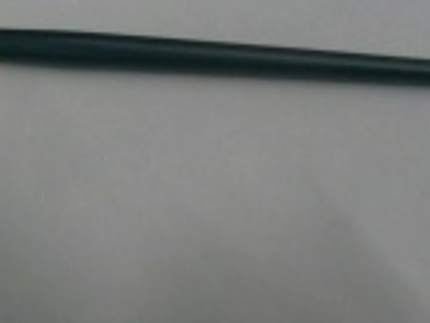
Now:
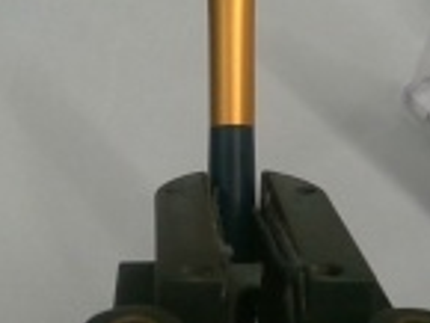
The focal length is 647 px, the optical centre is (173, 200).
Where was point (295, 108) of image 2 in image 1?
out of view
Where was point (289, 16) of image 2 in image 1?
out of view
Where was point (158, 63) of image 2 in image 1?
out of view
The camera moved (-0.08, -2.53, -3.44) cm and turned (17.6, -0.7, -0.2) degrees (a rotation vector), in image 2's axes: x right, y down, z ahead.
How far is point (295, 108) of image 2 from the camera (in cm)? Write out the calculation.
Match in image 1: out of view, so can't triangulate
Estimated depth ≈ 22.1 cm
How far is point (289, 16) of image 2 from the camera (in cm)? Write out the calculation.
Match in image 1: out of view, so can't triangulate
Estimated depth ≈ 24.0 cm
